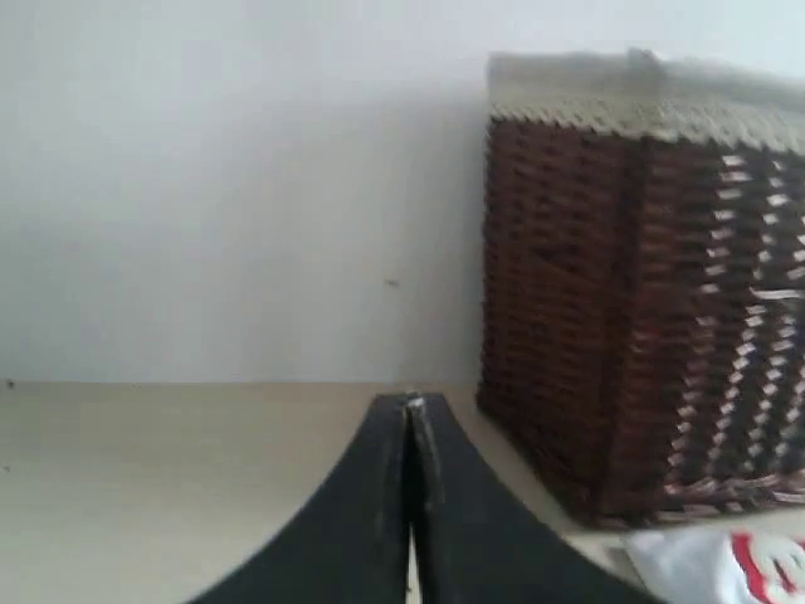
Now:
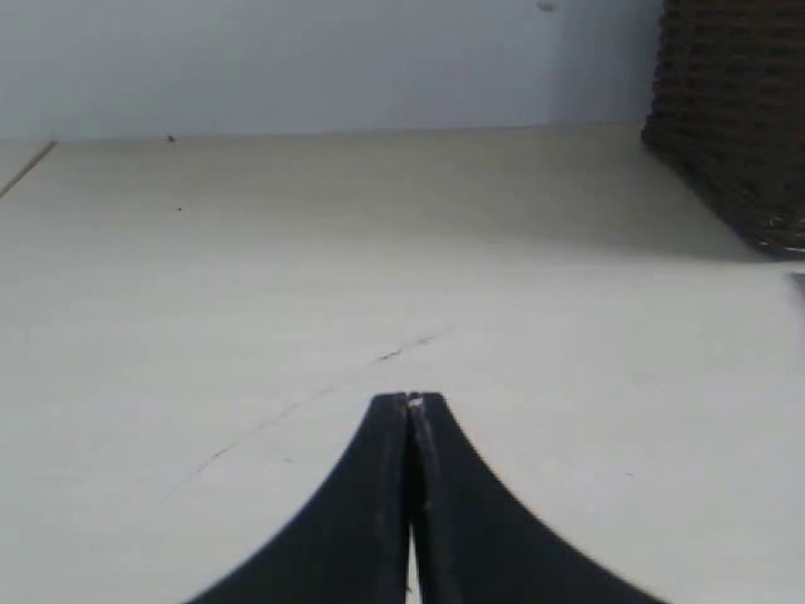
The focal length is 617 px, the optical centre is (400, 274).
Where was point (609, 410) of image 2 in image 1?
out of view
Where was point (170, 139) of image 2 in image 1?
[10, 383]
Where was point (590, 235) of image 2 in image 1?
hidden
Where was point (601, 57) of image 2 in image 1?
[439, 329]
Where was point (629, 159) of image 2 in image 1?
[466, 421]
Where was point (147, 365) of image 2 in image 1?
out of view
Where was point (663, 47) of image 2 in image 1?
[487, 328]
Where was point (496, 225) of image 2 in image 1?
hidden
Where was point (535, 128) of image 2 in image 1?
[383, 386]
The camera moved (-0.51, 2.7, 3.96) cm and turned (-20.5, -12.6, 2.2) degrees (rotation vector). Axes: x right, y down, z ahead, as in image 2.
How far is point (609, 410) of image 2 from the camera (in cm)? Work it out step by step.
Same point in image 1: out of view, so can't triangulate
Estimated depth ≈ 34.6 cm
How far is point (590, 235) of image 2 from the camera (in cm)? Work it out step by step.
Same point in image 1: hidden, so can't triangulate
Estimated depth ≈ 49.8 cm
